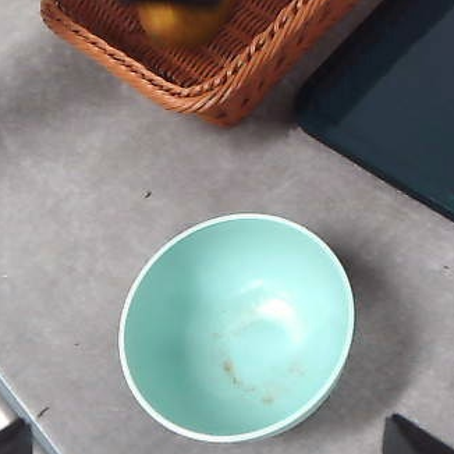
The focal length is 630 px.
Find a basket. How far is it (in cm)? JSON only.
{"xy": [216, 80], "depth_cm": 36.5}
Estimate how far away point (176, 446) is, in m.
0.349
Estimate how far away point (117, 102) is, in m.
0.471
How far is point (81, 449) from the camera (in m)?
0.365
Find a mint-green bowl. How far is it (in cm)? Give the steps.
Position in the image: (238, 326)
Edge pixels: (236, 215), (236, 440)
Size in the image = 440 - 215 = 225 px
Actual size ≈ 11.7 cm
Distance = focal length * actual size / size in the image = 630 * 11.7 / 225 = 32.8 cm
